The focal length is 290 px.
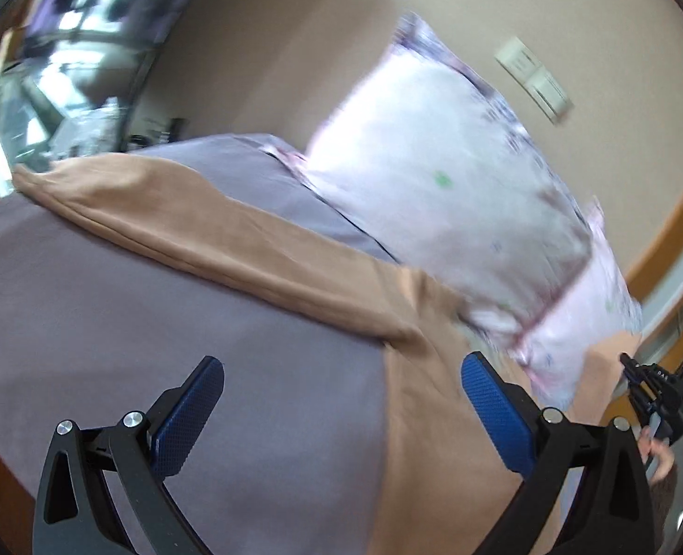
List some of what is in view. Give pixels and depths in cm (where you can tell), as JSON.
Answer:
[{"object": "grey-purple bed sheet", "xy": [111, 307], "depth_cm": 11.6}, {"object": "tan garment", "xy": [233, 247], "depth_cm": 20.8}, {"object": "window", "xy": [65, 42]}, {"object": "pale pink patterned pillow", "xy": [461, 177], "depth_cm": 37.6}, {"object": "wall switch plate", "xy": [535, 79], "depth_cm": 37.7}]

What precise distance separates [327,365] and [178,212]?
0.532 ft

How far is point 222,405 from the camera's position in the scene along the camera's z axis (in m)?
0.127

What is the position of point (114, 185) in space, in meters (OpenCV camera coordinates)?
(-0.170, -0.069, 0.157)

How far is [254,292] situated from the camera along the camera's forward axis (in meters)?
0.196

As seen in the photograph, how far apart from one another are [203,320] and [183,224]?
82 millimetres

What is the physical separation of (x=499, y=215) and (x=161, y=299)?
43.8 centimetres

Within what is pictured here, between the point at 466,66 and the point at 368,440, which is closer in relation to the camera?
the point at 368,440

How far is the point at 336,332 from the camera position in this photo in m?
0.228

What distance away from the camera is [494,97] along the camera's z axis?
0.382 meters

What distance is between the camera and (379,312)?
24.6 centimetres

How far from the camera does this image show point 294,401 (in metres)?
0.157

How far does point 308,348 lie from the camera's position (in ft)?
0.647

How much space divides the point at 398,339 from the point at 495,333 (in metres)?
0.326

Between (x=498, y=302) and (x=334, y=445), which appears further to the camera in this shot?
(x=498, y=302)

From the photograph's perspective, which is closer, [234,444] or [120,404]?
[120,404]

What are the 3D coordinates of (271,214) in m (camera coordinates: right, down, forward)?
(-0.073, -0.066, 0.290)

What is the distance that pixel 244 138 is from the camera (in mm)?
408
